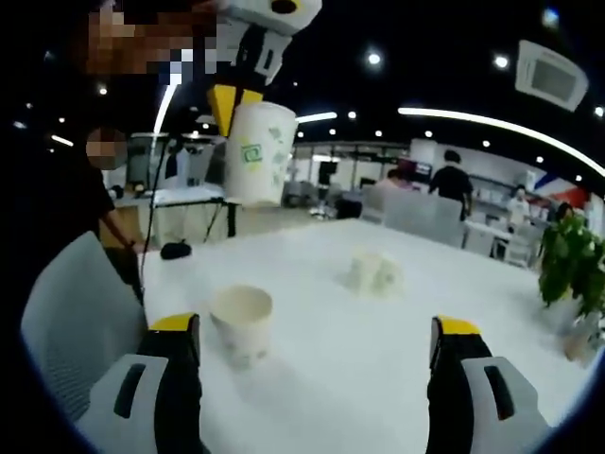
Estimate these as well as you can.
i need the depth for the cup at (259,153)
Answer:
It's roughly 0.15 m from the lens.
What's the camera depth reading for the point at (320,150)?
Answer:
That's 5.78 m.
Guess how far the point at (162,324) is from the lens.
Answer:
0.07 m.
How far apart, point to point, are the cup at (259,153) and the point at (360,357)?
Answer:
Somewhere around 0.29 m.
How far is the point at (350,392) from me, looking through this camera?
Answer:
I'd say 0.18 m.
For this image, determine the depth of the point at (360,357).
Answer:
0.24 m from the camera.
Give me the depth of the point at (285,145).
Answer:
The camera is 0.17 m from the point at (285,145).
Looking at this photo, what's the depth of the point at (371,323)?
Answer:
Depth: 0.32 m.
